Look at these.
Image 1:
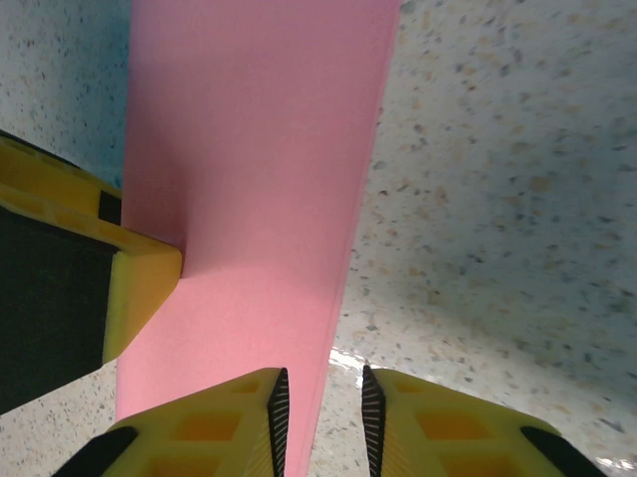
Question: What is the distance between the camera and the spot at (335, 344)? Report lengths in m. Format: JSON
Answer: {"answer_m": 0.131}

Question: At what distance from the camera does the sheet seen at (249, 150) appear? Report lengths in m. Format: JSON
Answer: {"answer_m": 0.135}

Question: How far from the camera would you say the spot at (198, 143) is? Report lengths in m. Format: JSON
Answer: {"answer_m": 0.146}

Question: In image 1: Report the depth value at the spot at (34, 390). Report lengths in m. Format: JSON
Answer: {"answer_m": 0.098}

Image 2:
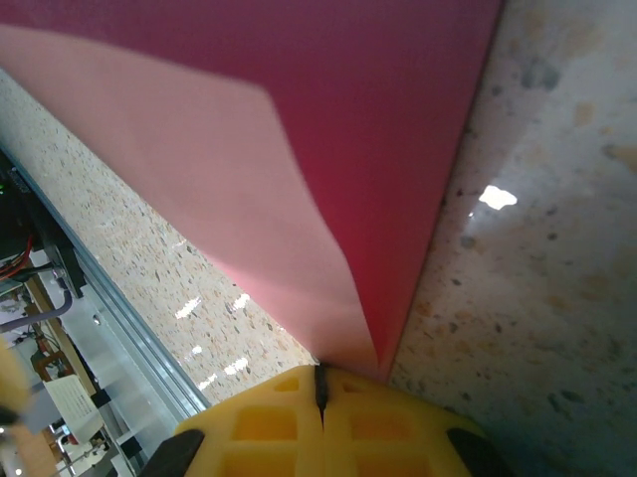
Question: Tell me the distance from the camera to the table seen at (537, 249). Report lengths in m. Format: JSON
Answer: {"answer_m": 0.045}

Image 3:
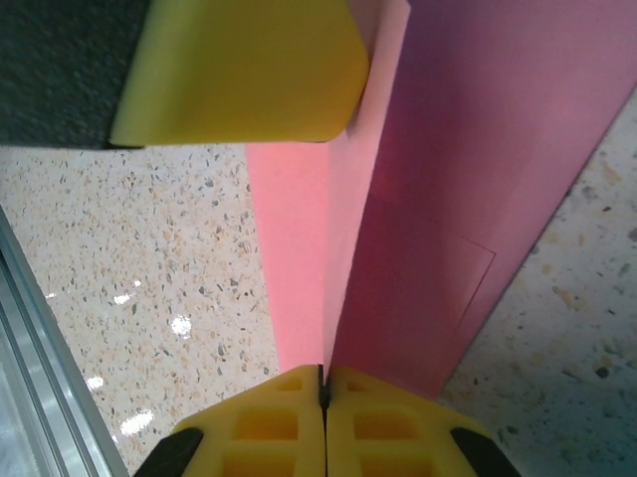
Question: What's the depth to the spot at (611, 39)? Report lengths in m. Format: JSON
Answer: {"answer_m": 0.073}

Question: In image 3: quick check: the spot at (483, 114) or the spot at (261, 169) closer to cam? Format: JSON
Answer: {"answer": "spot at (483, 114)"}

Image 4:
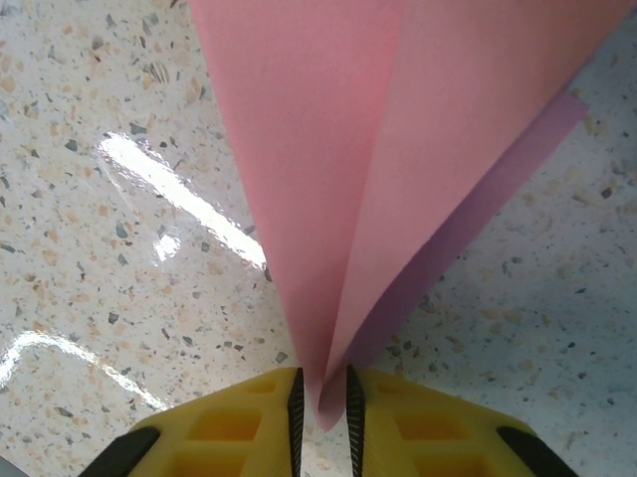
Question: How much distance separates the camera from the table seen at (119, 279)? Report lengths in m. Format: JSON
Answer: {"answer_m": 0.101}

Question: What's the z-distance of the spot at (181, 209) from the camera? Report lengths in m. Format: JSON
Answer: {"answer_m": 0.094}

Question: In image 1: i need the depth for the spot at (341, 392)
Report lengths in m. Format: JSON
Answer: {"answer_m": 0.132}

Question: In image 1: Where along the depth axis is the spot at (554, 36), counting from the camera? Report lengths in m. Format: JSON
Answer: {"answer_m": 0.091}

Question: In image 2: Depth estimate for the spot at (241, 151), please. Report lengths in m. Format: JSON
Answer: {"answer_m": 0.075}

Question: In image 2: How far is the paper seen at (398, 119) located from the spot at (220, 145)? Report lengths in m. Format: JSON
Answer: {"answer_m": 0.043}

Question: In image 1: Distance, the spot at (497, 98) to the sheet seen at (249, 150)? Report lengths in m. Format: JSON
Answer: {"answer_m": 0.079}

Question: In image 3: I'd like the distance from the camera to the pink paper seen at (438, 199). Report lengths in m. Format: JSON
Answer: {"answer_m": 0.092}

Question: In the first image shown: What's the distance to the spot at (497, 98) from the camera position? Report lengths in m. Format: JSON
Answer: {"answer_m": 0.098}

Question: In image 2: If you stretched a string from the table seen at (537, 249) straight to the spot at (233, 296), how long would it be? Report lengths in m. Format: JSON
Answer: {"answer_m": 0.088}

